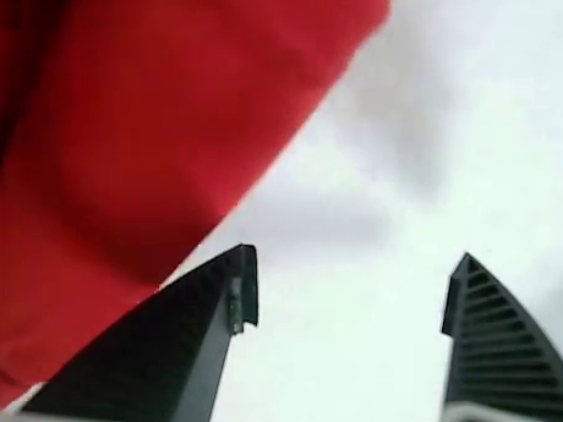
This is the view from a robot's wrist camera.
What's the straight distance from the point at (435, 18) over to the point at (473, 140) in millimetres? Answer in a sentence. They're about 29 millimetres apart.
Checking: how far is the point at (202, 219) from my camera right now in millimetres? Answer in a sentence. I'd say 124 millimetres.
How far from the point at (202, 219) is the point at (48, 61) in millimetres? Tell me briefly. Somewhere around 47 millimetres.
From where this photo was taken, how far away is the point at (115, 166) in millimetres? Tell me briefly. 118 millimetres.
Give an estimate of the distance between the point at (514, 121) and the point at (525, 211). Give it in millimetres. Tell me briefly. Roughly 23 millimetres in a straight line.
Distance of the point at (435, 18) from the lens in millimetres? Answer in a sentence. It's about 112 millimetres away.
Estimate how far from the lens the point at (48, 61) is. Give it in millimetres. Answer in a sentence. It's about 116 millimetres away.
